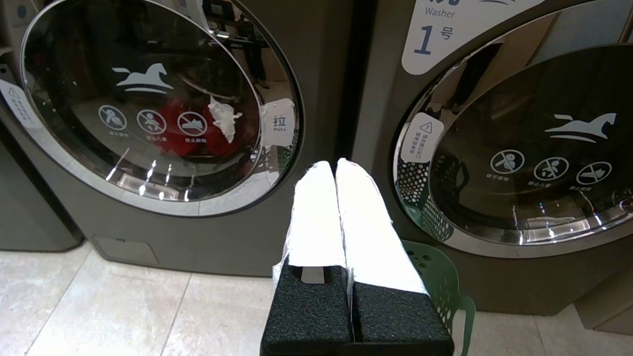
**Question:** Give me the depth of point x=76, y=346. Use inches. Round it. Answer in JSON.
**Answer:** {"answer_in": 35}

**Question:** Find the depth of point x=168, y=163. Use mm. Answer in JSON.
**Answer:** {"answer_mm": 736}

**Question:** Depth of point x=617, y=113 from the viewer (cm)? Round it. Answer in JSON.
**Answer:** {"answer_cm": 55}

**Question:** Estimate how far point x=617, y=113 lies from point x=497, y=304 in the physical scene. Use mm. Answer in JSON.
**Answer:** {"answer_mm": 628}

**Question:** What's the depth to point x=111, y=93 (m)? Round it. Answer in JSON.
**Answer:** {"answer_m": 0.62}

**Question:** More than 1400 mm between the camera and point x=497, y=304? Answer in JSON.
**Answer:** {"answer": false}

